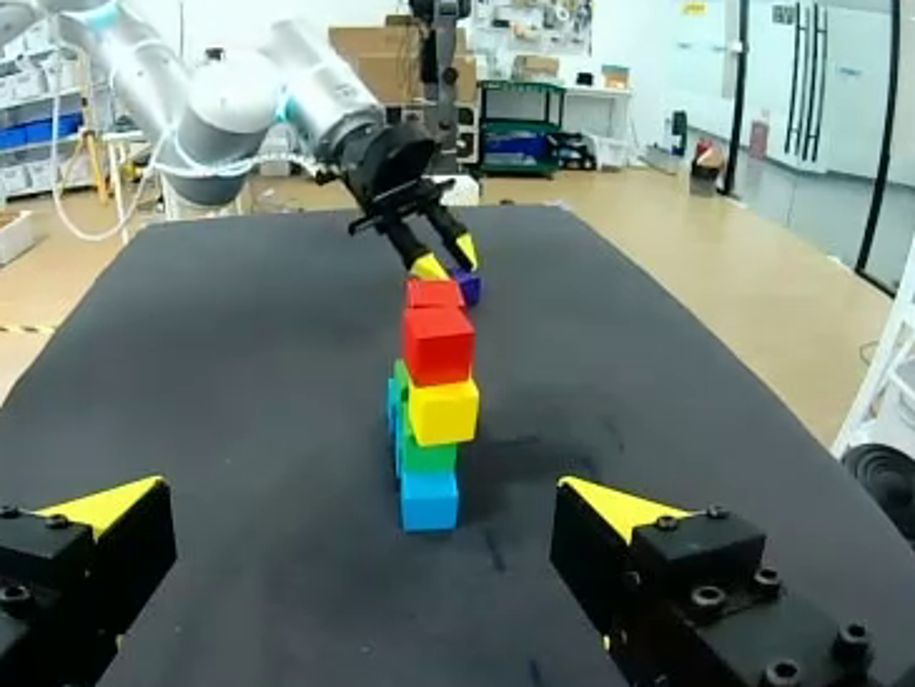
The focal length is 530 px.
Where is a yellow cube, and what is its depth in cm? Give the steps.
Pixel: (442, 412)
Edge pixels: (410, 418), (477, 409)
Span in pixels = sqrt((477 - 410)^2 + (418 - 409)^2) = 68 px
Physical span: about 3.4 cm
Distance from the camera = focal length * physical span / span in pixels = 530 * 3.4 / 68 = 26.5 cm
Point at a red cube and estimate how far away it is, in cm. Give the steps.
Pixel: (442, 342)
Edge pixels: (439, 309), (439, 384)
Span in pixels = 384 - 309 = 75 px
Physical span: about 3.8 cm
Distance from the camera = focal length * physical span / span in pixels = 530 * 3.8 / 75 = 26.9 cm
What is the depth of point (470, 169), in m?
3.896
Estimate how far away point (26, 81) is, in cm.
343.3
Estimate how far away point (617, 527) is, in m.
0.078
